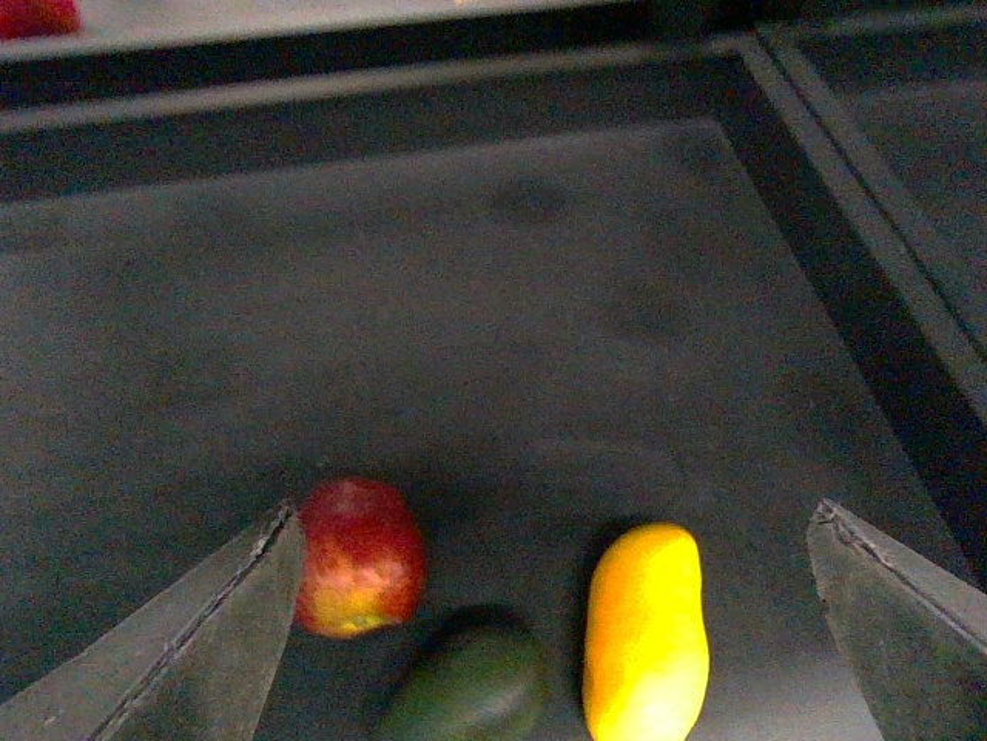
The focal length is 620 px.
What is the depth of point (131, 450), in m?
0.42
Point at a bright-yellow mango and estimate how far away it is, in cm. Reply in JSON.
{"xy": [646, 635], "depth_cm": 30.9}
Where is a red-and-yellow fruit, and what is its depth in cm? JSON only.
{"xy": [358, 556], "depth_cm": 30.9}
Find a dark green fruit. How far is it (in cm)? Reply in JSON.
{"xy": [463, 689], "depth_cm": 29.7}
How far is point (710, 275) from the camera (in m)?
0.50
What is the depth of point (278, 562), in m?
0.09
